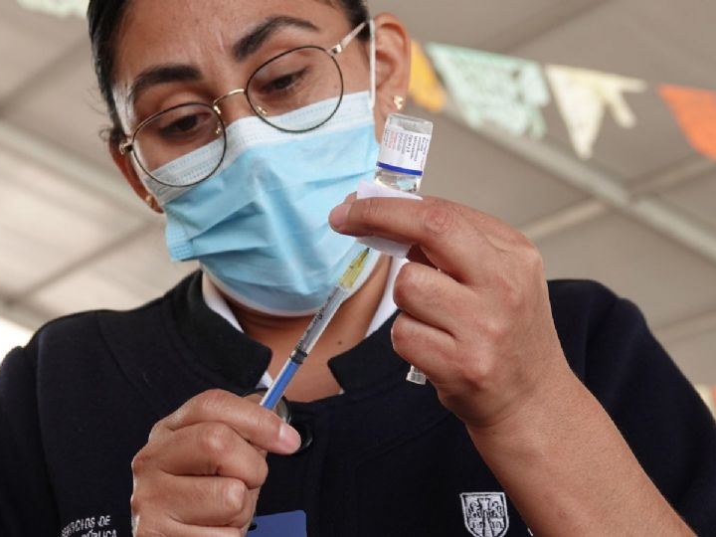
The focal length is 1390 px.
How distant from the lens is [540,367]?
99 centimetres

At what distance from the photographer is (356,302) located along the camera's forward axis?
1451mm

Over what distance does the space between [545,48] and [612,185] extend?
3.88 ft

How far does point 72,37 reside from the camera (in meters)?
5.18

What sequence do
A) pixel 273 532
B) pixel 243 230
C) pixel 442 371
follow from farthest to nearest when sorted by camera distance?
pixel 243 230 → pixel 273 532 → pixel 442 371

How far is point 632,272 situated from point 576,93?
1.61 m

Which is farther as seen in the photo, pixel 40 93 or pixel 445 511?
pixel 40 93

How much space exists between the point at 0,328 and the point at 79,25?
374cm

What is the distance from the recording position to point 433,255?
3.12 ft

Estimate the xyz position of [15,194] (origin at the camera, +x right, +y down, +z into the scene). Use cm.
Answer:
(-167, -36, 675)

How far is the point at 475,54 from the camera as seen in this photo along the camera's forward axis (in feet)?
15.3

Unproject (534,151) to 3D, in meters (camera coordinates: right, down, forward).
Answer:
(0.68, -0.45, 5.38)

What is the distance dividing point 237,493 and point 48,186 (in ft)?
18.9

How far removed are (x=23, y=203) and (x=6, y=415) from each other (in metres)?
5.54

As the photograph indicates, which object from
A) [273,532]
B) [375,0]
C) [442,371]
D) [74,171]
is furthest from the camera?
[74,171]

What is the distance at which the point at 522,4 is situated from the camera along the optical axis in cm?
443

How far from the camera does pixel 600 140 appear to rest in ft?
17.3

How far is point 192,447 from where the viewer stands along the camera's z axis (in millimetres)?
1042

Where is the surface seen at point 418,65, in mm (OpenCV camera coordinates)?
(204, -689, 4718)

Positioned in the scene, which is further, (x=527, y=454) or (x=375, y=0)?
(x=375, y=0)

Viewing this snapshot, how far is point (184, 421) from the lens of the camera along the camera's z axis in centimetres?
107

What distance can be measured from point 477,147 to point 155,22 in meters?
4.11
